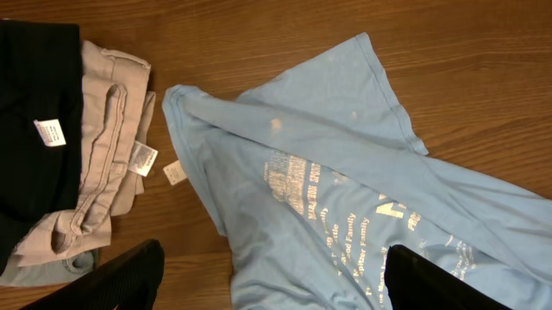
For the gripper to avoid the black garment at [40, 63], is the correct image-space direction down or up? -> down
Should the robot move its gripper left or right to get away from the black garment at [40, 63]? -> right
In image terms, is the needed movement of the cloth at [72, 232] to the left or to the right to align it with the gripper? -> right
